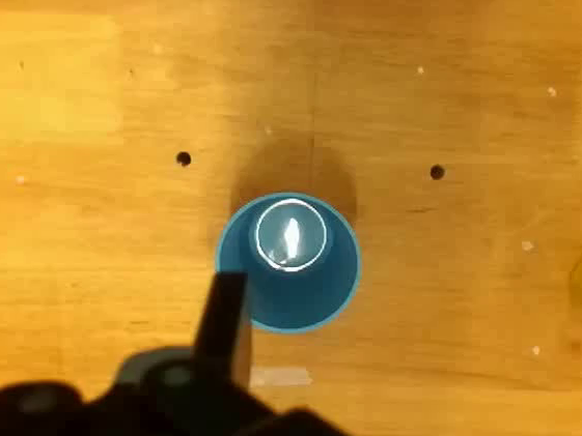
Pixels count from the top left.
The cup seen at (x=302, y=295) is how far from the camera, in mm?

476 millimetres

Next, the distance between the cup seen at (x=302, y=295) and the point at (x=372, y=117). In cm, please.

12.1 centimetres

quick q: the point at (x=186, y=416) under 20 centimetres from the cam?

yes

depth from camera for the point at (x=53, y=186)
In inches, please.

19.5 inches

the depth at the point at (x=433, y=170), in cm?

48.7 centimetres

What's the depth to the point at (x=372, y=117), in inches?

18.9 inches

